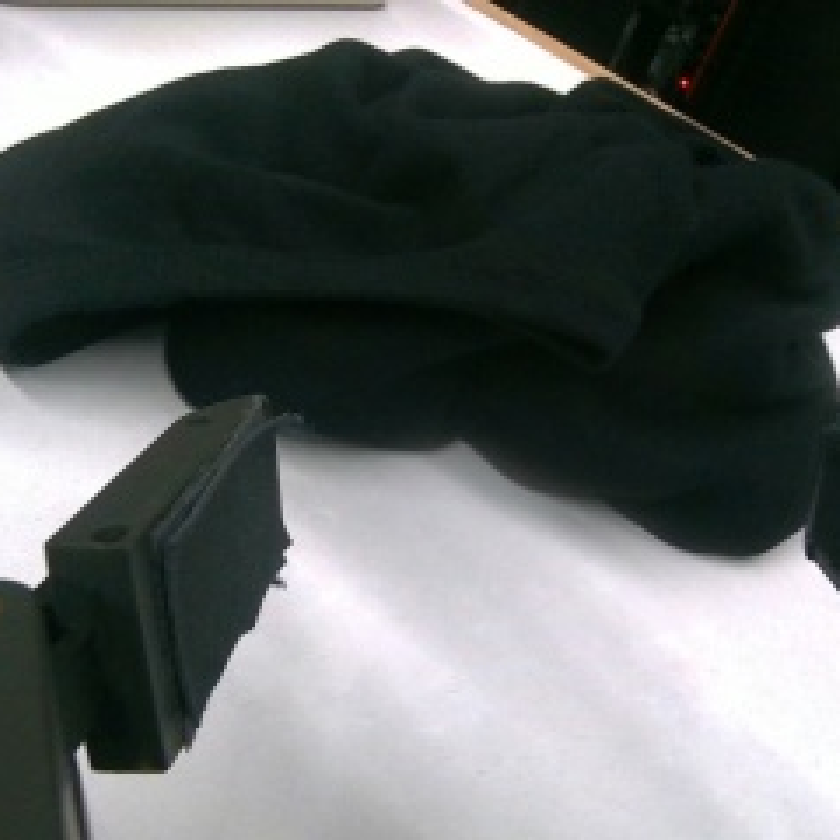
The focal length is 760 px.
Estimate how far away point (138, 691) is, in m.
0.069
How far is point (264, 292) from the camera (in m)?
0.161
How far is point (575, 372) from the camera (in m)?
0.181
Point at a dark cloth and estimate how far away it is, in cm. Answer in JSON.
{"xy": [456, 257], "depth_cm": 15.9}
